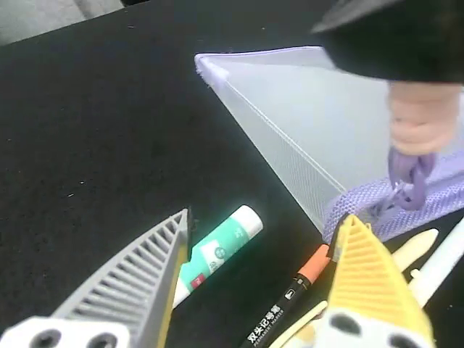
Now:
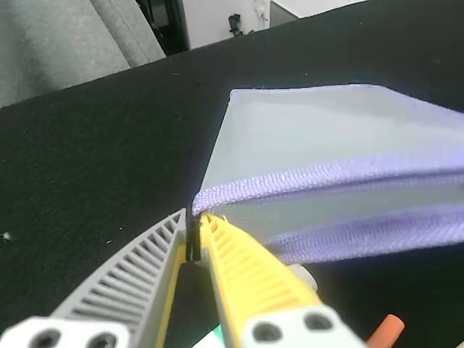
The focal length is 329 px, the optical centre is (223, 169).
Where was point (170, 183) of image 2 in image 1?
[129, 139]
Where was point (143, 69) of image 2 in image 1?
[97, 21]
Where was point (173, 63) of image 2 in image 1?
[128, 16]
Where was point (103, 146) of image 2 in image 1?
[59, 103]
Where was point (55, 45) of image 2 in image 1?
out of view
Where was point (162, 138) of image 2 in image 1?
[119, 94]
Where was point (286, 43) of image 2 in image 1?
out of view
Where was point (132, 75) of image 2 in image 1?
[85, 28]
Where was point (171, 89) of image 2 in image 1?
[127, 43]
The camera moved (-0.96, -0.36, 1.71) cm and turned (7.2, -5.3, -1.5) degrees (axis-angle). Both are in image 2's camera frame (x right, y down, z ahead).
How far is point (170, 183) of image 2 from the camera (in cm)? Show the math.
Match in image 1: (129, 139)
Lens distortion: small
Without the rotation = (129, 139) rotated by (-7.2, 5.3, 1.5) degrees = (162, 179)
Shift in x = 162 - 170 = -8 px, too small to triangulate
Depth: about 27.8 cm
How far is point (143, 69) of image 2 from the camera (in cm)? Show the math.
Match in image 1: (97, 21)
Lens distortion: small
Without the rotation = (97, 21) rotated by (-7.2, 5.3, 1.5) degrees = (139, 69)
Shift in x = 139 - 143 = -4 px, too small to triangulate
Depth: about 42.7 cm
